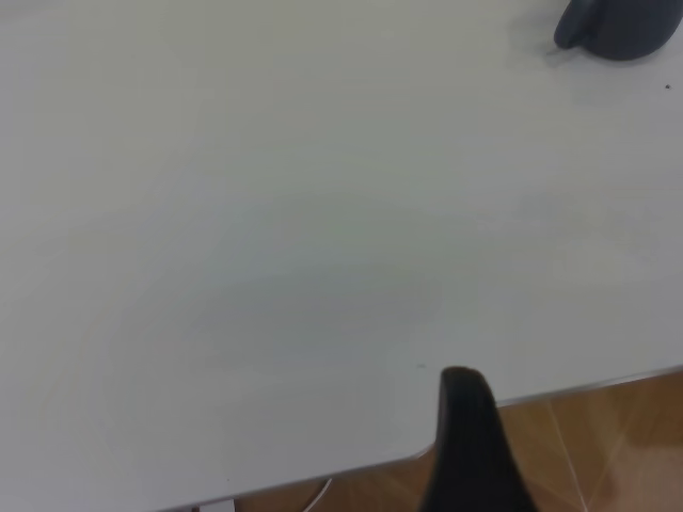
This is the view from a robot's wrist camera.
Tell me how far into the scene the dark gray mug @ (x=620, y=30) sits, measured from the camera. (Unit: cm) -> ~56.3 cm.
